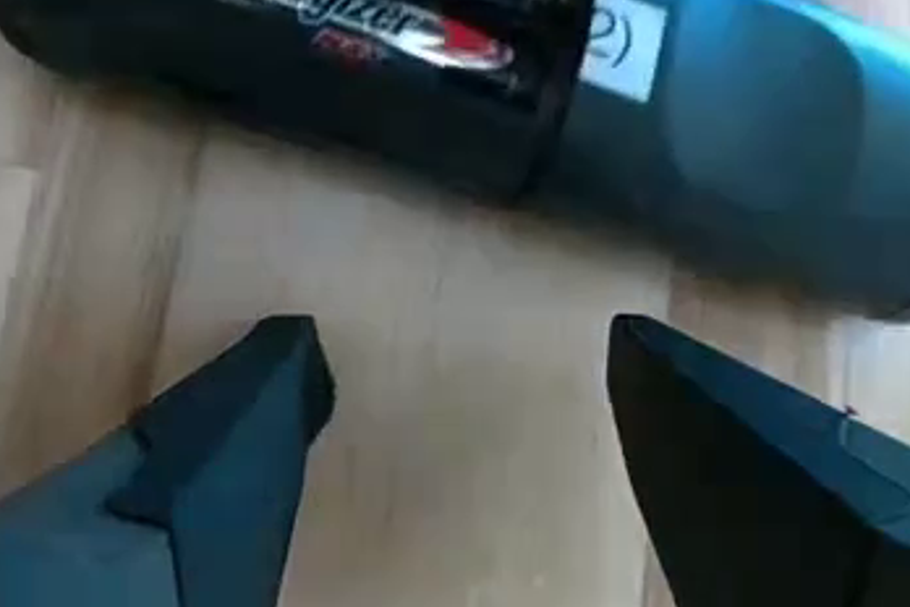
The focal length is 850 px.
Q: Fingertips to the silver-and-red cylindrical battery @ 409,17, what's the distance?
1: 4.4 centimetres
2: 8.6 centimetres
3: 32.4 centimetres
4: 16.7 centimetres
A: 1
